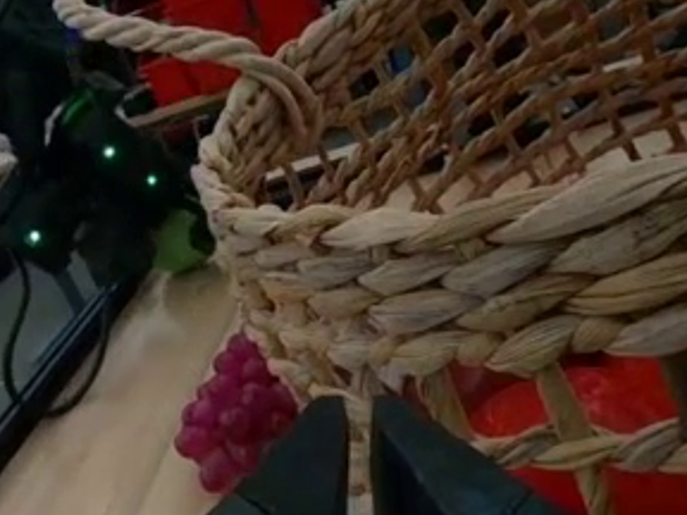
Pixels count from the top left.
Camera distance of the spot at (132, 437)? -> 48.0 cm
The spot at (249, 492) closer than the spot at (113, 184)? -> Yes
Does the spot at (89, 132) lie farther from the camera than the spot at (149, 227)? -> No
